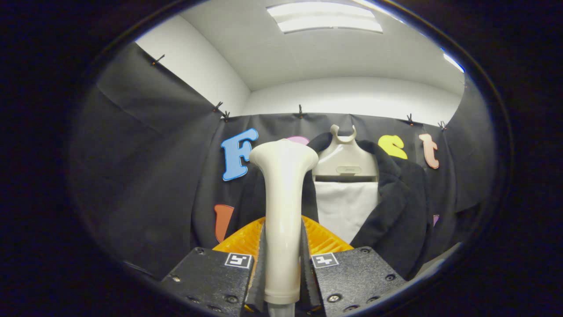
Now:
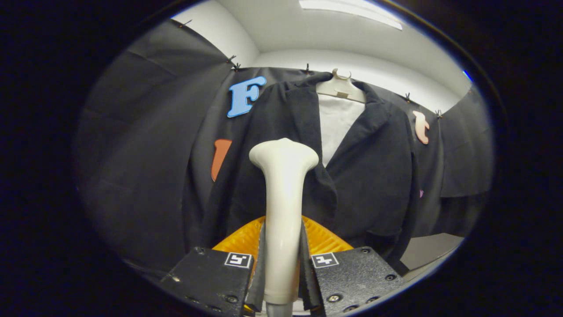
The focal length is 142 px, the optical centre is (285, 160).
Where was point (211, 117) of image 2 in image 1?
[207, 179]
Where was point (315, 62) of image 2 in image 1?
[307, 98]
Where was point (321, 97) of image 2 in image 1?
[323, 188]
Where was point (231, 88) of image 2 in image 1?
[223, 144]
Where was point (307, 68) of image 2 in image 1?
[300, 110]
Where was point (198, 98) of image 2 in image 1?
[189, 159]
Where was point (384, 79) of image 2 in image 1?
[381, 104]
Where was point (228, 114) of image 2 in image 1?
[224, 177]
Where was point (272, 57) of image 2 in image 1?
[262, 98]
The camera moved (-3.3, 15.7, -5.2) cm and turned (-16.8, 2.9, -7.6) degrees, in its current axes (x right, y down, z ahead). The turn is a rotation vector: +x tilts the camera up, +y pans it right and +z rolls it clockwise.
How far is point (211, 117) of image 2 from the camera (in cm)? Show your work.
Same point in image 1: (207, 179)
Lens distortion: too large to triangulate
Depth: about 73.6 cm
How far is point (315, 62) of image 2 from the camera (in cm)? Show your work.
Same point in image 1: (307, 98)
Lens distortion: too large to triangulate
Depth: about 114.9 cm
